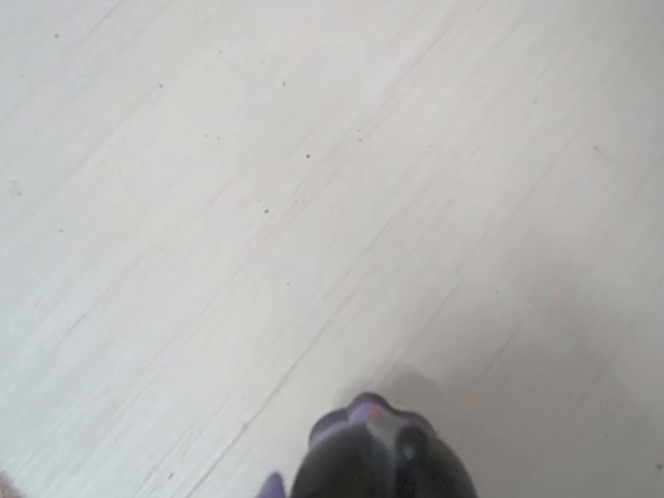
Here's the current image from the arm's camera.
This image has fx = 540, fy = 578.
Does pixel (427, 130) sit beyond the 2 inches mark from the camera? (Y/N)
Y
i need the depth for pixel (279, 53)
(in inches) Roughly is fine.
I'd say 5 inches.
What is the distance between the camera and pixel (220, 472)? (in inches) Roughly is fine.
That's 5 inches.
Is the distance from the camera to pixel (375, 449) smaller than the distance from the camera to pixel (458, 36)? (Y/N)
Y
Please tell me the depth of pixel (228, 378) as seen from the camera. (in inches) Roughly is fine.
Its depth is about 5 inches.
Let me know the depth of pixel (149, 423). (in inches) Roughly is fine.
The camera is 5 inches from pixel (149, 423).
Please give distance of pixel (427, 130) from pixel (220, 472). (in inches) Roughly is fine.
Close to 4 inches.
